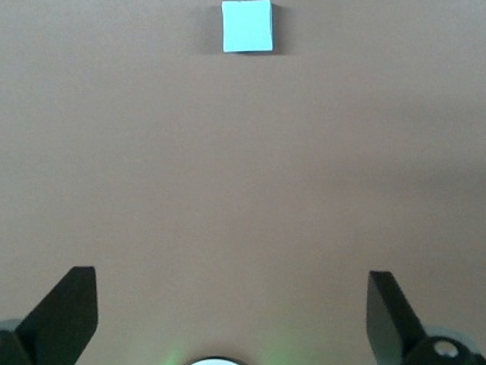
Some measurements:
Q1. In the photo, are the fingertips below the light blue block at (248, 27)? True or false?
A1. true

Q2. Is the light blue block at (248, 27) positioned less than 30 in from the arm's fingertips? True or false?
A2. true

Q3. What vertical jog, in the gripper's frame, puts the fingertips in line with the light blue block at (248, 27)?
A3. up 5.6 in

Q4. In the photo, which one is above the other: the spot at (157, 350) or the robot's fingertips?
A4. the robot's fingertips

